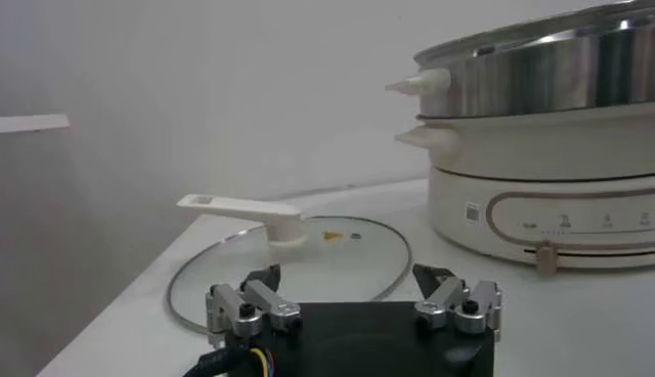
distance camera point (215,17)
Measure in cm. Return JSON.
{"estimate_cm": 63.5}

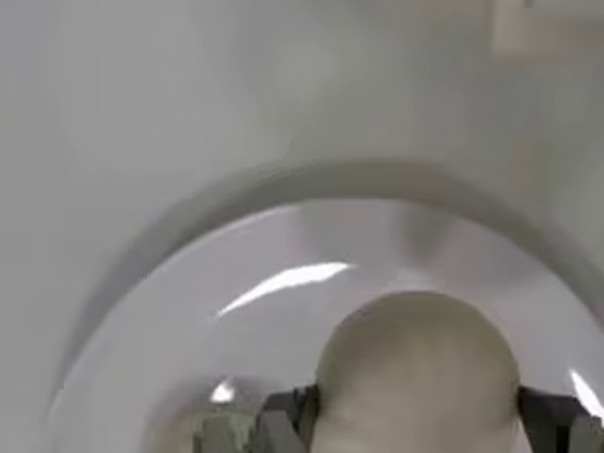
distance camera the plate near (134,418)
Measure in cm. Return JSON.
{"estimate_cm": 33.9}

